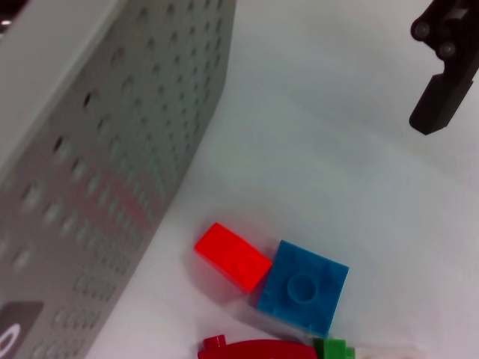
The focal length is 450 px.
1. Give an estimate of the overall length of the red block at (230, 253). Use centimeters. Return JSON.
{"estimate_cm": 3.2}
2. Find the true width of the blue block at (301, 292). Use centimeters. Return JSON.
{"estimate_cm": 3.2}
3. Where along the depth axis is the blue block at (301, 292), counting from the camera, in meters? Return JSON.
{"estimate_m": 0.197}
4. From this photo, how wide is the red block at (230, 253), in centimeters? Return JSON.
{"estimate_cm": 1.6}
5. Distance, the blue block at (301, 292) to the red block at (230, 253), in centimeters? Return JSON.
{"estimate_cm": 3.5}
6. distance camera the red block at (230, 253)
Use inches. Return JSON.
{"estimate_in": 7.6}
